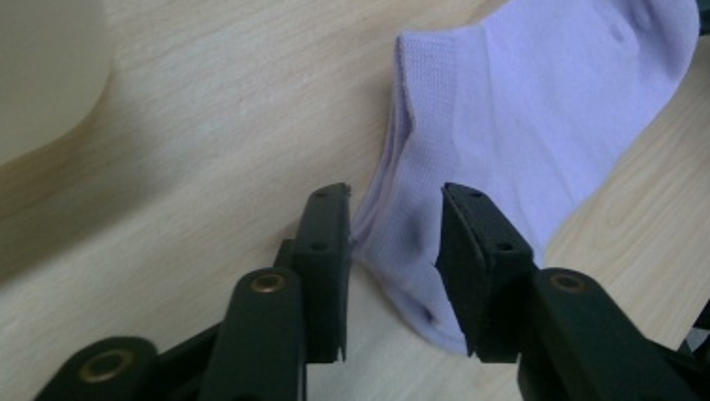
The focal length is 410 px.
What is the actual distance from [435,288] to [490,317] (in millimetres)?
51

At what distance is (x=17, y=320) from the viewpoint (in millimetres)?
92

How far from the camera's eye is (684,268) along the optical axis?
0.203 meters

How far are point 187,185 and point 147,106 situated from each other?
0.90 inches

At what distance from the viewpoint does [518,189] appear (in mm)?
148

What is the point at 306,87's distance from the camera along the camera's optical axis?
0.409ft

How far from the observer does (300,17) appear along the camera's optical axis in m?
0.126

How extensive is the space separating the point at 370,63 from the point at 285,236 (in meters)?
0.063

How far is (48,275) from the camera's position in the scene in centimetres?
9.5

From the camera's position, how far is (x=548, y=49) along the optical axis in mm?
164

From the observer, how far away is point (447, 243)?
94 millimetres

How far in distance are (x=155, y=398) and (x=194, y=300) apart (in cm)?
5.4

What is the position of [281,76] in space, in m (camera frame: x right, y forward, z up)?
(-0.022, 0.122, 0.037)

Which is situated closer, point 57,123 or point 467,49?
point 57,123

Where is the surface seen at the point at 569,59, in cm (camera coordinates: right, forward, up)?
(9.0, 16.8, 5.9)

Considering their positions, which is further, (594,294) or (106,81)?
(106,81)

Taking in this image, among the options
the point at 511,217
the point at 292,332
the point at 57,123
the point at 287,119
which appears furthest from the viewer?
the point at 511,217

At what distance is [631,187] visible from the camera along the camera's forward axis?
18.9 centimetres

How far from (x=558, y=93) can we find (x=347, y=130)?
95 millimetres

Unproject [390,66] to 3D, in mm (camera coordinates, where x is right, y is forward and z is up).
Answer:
(12, 138, 45)

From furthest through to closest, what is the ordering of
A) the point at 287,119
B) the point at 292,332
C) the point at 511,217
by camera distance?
the point at 511,217
the point at 287,119
the point at 292,332

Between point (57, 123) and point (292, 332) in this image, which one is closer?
point (292, 332)

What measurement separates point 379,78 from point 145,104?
0.071m
